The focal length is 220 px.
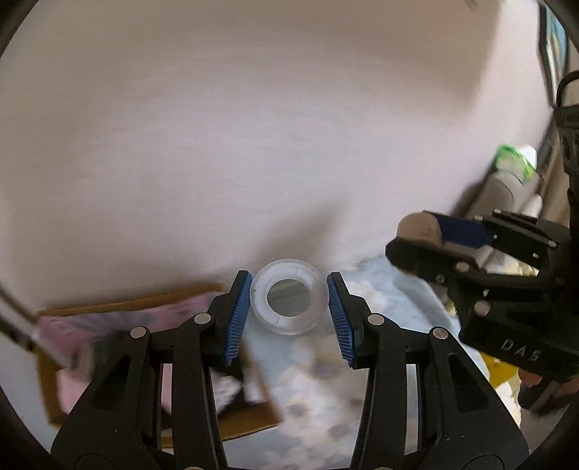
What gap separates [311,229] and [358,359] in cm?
32.7

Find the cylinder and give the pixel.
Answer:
(420,226)

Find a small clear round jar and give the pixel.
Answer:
(290, 300)

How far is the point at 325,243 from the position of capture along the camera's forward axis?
43.7cm

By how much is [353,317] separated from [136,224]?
0.895 feet

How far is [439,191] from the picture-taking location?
0.479 metres

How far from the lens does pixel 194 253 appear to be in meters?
0.317

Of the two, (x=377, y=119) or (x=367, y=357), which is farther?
(x=377, y=119)

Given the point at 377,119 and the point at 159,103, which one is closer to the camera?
the point at 159,103

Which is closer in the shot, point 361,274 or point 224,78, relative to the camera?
point 224,78

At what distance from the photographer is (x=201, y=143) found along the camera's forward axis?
0.209m

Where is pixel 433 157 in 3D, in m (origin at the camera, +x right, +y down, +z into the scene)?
(0.309, -0.168, 0.375)

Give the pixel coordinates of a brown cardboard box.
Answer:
(246, 427)

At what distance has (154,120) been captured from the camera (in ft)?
0.557

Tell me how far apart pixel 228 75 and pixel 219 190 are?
138 mm

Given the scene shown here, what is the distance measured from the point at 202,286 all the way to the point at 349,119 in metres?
0.357

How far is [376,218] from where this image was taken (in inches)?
17.43

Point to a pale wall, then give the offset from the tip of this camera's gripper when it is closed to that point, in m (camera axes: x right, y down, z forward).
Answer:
(253, 127), offset (-0.037, -0.154, 0.089)

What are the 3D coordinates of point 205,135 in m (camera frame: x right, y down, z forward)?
(-0.087, -0.106, 0.205)

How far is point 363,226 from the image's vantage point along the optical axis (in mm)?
444

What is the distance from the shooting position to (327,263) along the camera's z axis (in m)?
0.493
